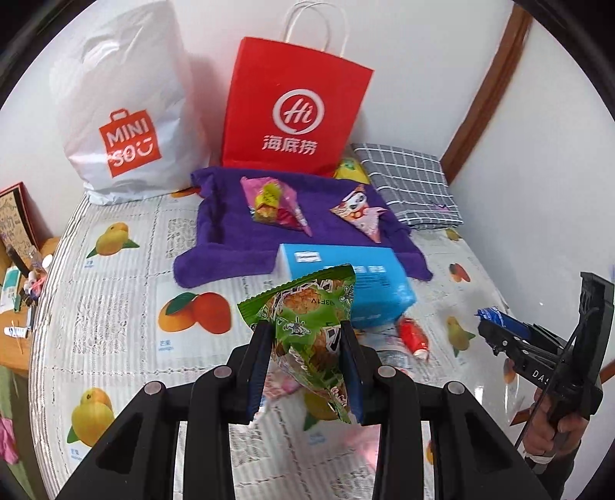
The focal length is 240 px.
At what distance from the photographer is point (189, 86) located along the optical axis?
244 millimetres

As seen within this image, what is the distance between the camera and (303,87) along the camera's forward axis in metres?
0.294

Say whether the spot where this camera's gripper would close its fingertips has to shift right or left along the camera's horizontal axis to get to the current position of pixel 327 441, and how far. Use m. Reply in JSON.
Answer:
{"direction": "right", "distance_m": 0.024}

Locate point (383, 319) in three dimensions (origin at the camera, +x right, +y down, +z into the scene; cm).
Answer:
(9.9, 6.5, 27.5)

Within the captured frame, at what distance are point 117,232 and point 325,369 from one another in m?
0.339

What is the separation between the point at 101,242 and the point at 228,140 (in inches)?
10.15

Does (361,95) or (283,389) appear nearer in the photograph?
(283,389)

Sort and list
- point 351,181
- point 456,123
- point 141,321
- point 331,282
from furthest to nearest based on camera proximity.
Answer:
point 456,123 > point 351,181 > point 141,321 > point 331,282

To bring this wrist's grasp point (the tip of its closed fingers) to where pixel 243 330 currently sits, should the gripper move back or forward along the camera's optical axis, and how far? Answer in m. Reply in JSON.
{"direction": "forward", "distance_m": 0.109}

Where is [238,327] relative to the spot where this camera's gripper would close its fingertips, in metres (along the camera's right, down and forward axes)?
(-0.068, 0.030, 0.109)

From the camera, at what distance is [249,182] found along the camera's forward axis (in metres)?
0.332

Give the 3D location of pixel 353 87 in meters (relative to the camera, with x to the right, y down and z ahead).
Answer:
(0.087, -0.306, 0.310)

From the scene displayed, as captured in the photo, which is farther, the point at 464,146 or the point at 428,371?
the point at 464,146

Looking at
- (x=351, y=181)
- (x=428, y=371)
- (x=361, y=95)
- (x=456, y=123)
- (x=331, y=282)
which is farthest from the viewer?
(x=456, y=123)

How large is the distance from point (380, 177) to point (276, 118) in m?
0.262

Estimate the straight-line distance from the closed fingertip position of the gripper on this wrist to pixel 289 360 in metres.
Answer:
0.028

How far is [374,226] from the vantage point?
1.271 ft

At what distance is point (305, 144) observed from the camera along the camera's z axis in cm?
38.2

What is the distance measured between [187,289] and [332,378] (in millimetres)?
208

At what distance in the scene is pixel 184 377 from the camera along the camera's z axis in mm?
187

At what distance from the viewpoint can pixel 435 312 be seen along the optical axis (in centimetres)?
33.4

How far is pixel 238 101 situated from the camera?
287 millimetres

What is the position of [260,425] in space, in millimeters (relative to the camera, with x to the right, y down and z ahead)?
(-38, 144, 177)

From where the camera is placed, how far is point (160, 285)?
0.789 ft

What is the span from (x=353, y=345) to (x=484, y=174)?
79.1 centimetres

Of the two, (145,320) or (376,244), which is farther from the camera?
(376,244)

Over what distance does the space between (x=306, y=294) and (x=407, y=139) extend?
2.090ft
